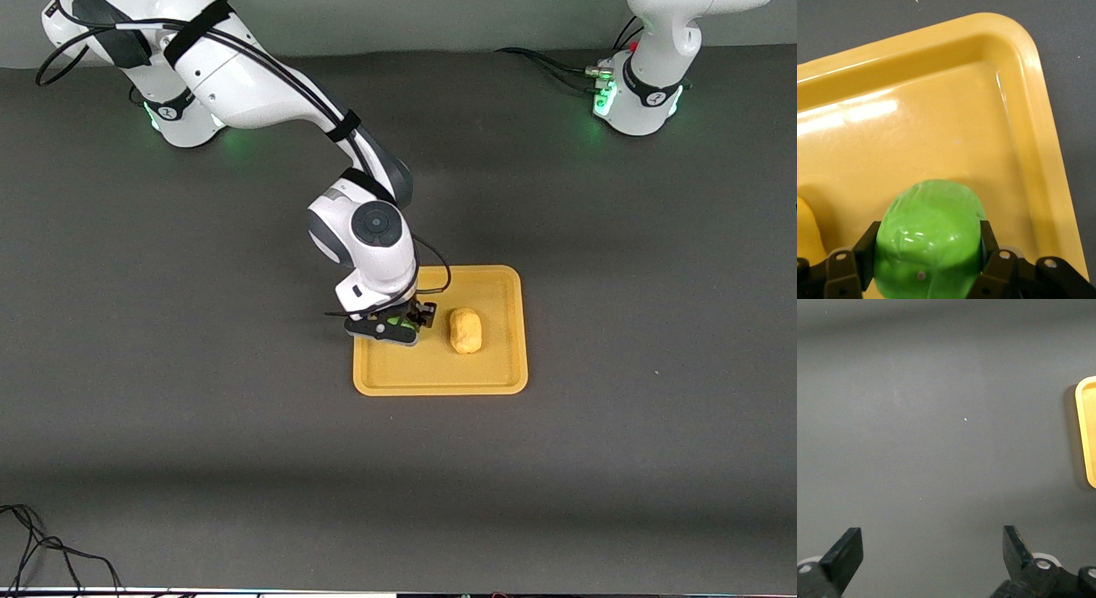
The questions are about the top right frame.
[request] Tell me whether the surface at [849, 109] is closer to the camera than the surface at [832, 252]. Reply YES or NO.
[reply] NO
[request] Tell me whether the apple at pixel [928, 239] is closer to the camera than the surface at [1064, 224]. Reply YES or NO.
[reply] YES
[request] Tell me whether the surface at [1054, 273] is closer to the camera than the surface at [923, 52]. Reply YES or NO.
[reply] YES
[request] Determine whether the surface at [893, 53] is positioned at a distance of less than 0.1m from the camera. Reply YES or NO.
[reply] NO
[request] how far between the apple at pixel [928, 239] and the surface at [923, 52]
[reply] 0.126m
